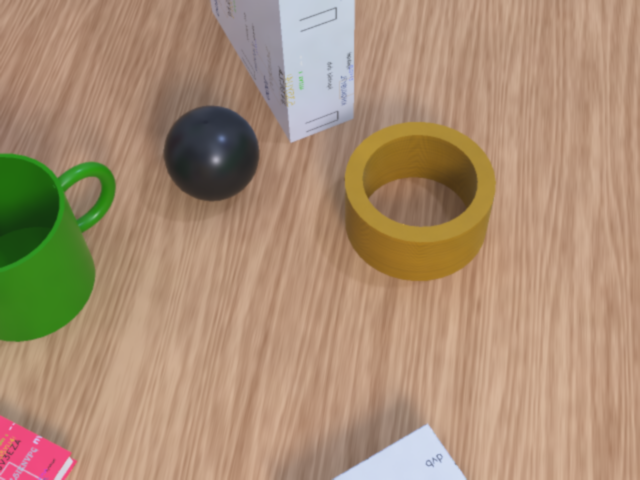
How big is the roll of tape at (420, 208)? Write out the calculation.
Actual size: about 10.9 cm
Edges: (420, 122), (420, 280)
Apparent size = 280 - 122 = 158 px
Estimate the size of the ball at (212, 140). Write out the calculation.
Actual size: about 6.4 cm
Edges: (212, 106), (212, 200)
Apparent size = 200 - 106 = 94 px
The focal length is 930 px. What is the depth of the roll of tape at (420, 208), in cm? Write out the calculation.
Depth = focal length * actual size / apparent size = 930 * 10.9 / 158 = 64.2 cm
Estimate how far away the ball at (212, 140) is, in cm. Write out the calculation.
Depth = focal length * actual size / apparent size = 930 * 6.4 / 94 = 63.3 cm
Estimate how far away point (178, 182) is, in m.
0.637
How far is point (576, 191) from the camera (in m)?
0.667
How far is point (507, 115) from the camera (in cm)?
70.7
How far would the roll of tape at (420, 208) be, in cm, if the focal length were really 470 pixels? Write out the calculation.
Depth = focal length * actual size / apparent size = 470 * 10.9 / 158 = 32.4 cm
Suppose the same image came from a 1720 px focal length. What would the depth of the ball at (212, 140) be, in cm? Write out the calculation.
Depth = focal length * actual size / apparent size = 1720 * 6.4 / 94 = 117.1 cm
